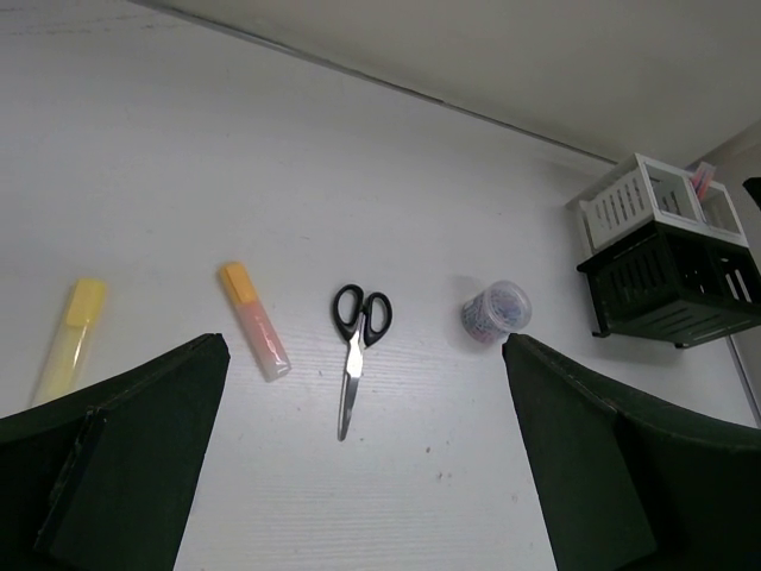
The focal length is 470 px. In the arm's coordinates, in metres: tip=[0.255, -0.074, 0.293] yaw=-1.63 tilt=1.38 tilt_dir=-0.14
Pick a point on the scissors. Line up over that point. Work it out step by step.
Scissors: at (358, 332)
Going straight down, the gripper lands at: (241, 458)
Offset right in the image ≈ 0.100 m
Offset up in the image ≈ 0.127 m
Image right, in the arm's axes = (cos(yaw), sin(yaw)) = (cos(-1.63), sin(-1.63)) = (-0.059, -0.998)
Image up, in the arm's axes = (-sin(yaw), cos(yaw)) = (0.998, -0.059)
Move = offset right × image right + offset up × image up = 0.100 × (-0.059, -0.998) + 0.127 × (0.998, -0.059) = (0.121, -0.107) m
Goal = tip + move = (0.255, -0.074) + (0.121, -0.107) = (0.376, -0.181) m
Length of the move = √(0.121² + (-0.107)²) = 0.162 m
Lined up to begin with (within 0.02 m)? 0.162 ≥ 0.02, so no
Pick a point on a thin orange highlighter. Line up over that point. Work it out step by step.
Thin orange highlighter: at (265, 344)
Going straight down, the gripper lands at: (241, 458)
Offset right in the image ≈ 0.007 m
Offset up in the image ≈ 0.098 m
Image right, in the arm's axes = (cos(yaw), sin(yaw)) = (cos(-1.63), sin(-1.63)) = (-0.059, -0.998)
Image up, in the arm's axes = (-sin(yaw), cos(yaw)) = (0.998, -0.059)
Move = offset right × image right + offset up × image up = 0.007 × (-0.059, -0.998) + 0.098 × (0.998, -0.059) = (0.097, -0.013) m
Goal = tip + move = (0.255, -0.074) + (0.097, -0.013) = (0.352, -0.087) m
Length of the move = √(0.097² + (-0.013)²) = 0.098 m
Lined up to begin with (within 0.02 m)? 0.098 ≥ 0.02, so no
